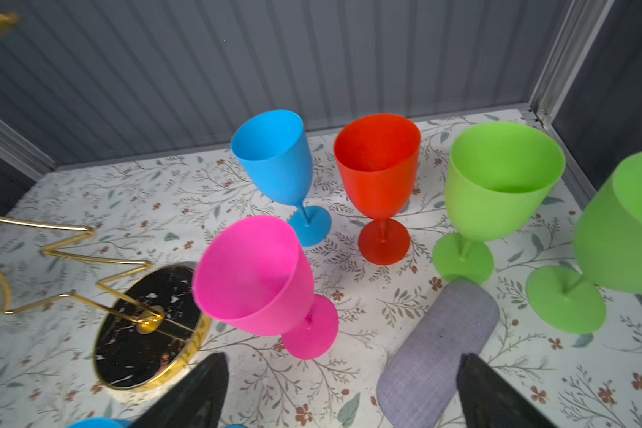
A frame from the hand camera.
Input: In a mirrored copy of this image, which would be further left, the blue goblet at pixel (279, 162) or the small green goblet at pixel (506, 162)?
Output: the small green goblet
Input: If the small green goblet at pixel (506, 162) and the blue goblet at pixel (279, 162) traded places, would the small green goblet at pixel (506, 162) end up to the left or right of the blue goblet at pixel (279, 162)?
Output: left
